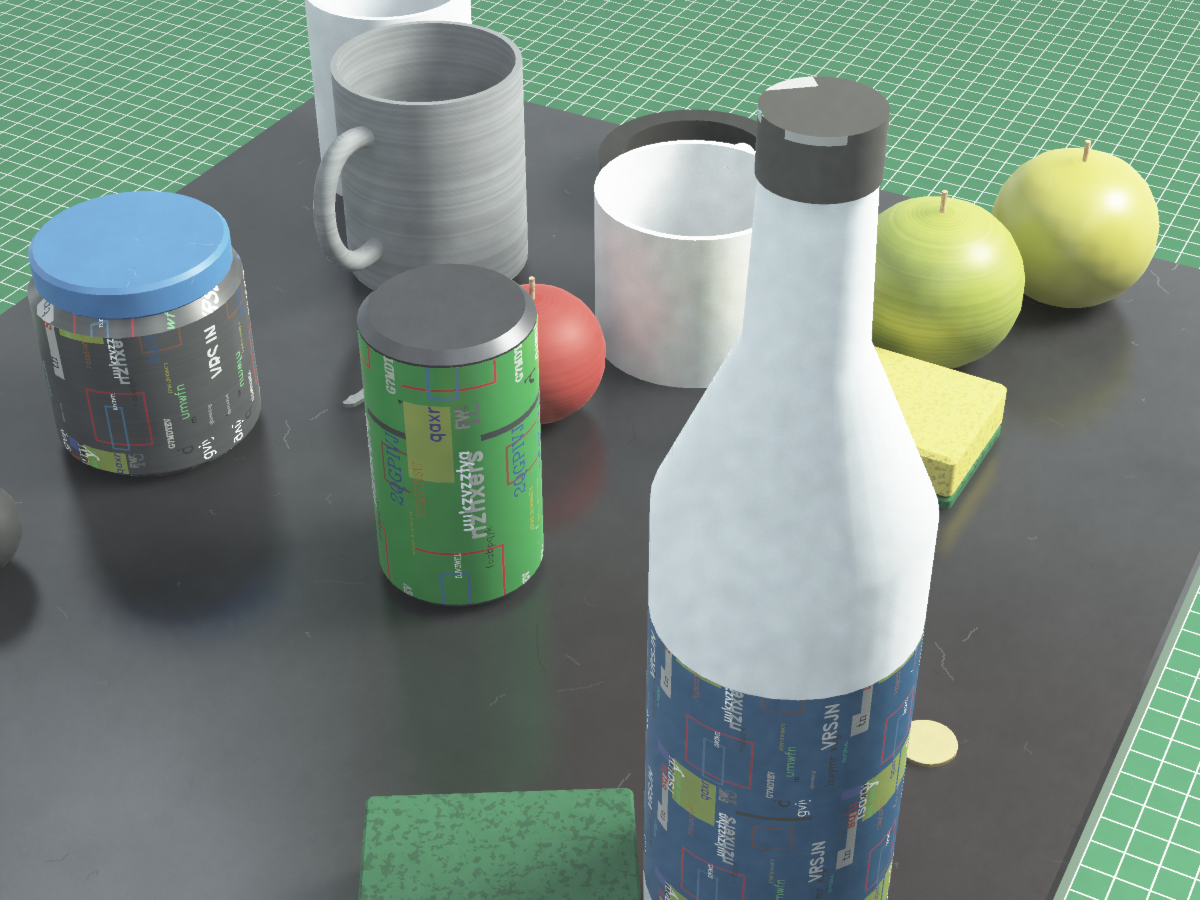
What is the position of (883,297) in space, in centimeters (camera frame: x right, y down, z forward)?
(12.5, -6.7, 83.6)

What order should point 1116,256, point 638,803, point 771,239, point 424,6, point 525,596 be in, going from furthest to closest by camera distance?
1. point 424,6
2. point 1116,256
3. point 525,596
4. point 638,803
5. point 771,239

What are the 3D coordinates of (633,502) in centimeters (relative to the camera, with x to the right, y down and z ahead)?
(1.4, 2.2, 79.7)

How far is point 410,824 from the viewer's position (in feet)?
2.007

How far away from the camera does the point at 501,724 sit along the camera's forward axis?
695 mm

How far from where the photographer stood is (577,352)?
2.655 feet

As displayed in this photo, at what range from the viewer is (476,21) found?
122.37 inches

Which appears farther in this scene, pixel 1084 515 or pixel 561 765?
pixel 1084 515

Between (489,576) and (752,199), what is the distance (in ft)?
0.838

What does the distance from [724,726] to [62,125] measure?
2525 millimetres

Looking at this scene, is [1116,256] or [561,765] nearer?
[561,765]

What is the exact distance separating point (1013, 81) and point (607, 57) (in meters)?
0.632

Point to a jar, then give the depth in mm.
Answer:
(144, 332), 763 mm

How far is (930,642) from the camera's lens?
0.729 metres

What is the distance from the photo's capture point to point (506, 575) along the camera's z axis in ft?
2.423

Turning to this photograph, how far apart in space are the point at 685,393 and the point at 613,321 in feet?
0.152

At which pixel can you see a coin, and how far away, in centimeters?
(931, 744), 68.3 centimeters

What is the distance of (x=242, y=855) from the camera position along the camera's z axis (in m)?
0.646

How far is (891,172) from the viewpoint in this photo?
2.703 metres
